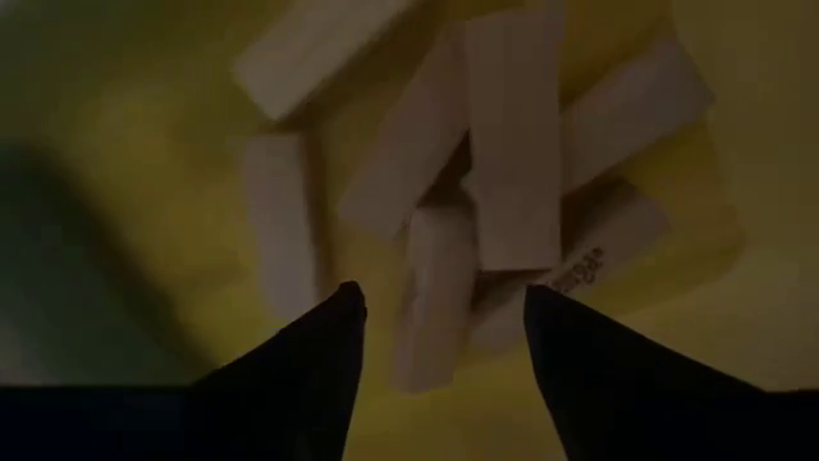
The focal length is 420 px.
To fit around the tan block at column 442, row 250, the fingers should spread 23 millimetres.
